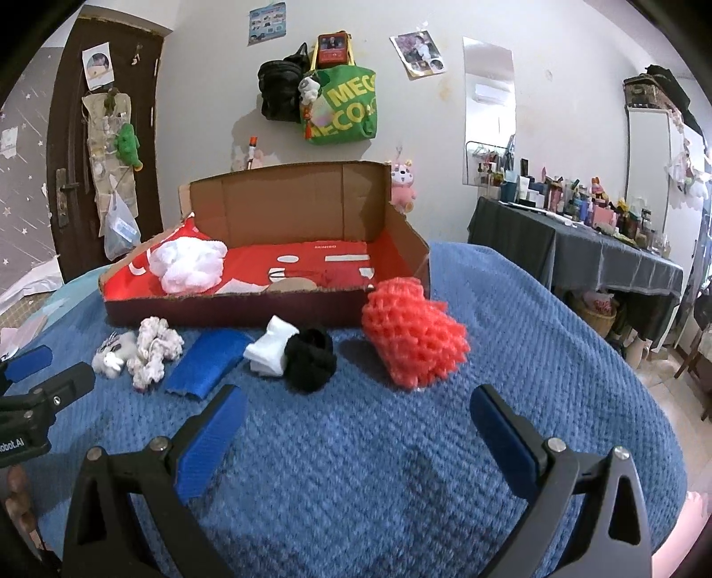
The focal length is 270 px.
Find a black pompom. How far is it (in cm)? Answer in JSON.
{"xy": [310, 350], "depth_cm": 16.9}
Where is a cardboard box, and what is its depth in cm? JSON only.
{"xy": [310, 201], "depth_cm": 42.3}
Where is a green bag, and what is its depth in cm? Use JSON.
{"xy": [342, 115], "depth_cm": 93.8}
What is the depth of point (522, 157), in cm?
109.3
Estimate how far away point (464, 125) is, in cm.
104.8
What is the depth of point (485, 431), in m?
0.09
